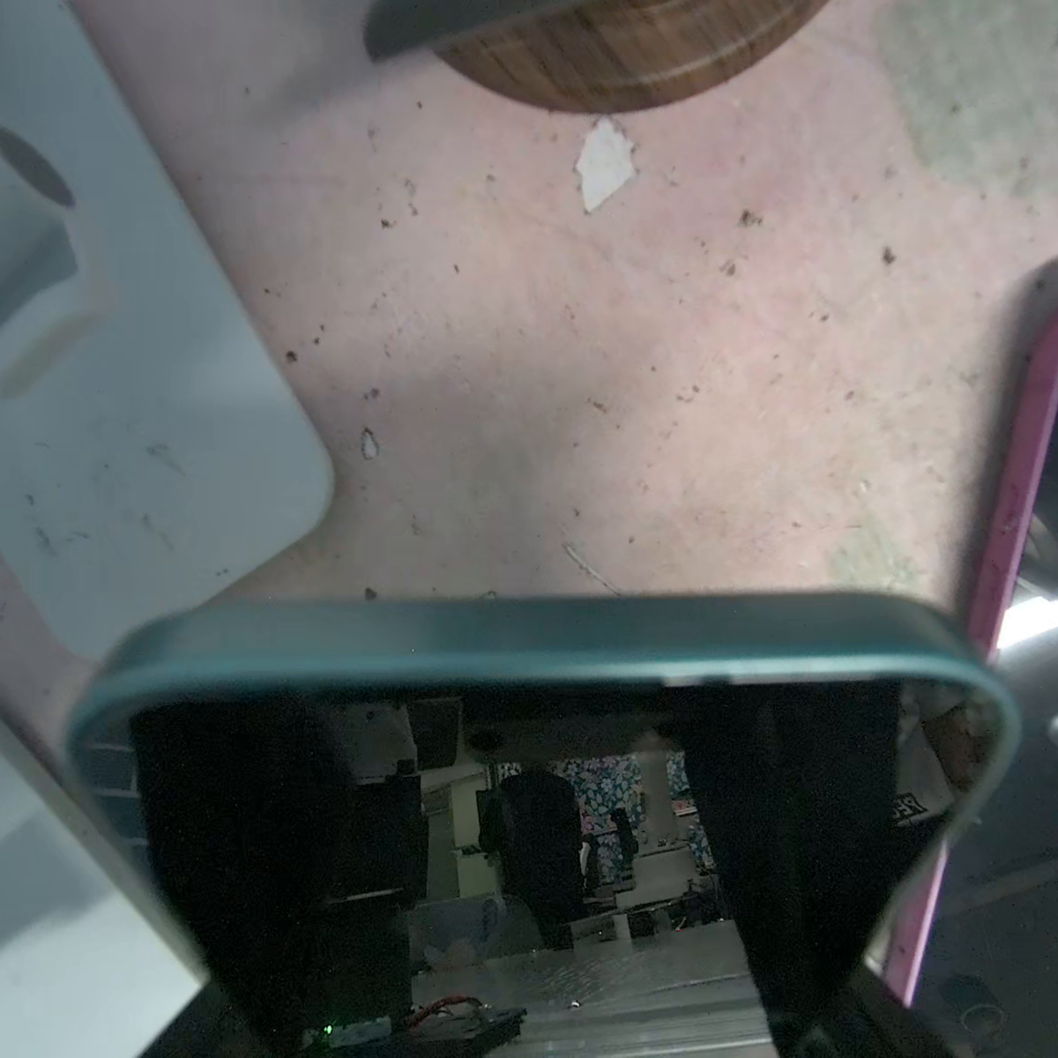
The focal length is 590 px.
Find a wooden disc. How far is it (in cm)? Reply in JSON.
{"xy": [608, 56], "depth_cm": 8.6}
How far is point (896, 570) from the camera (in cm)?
10.2
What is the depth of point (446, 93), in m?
0.095
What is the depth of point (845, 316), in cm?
9.6
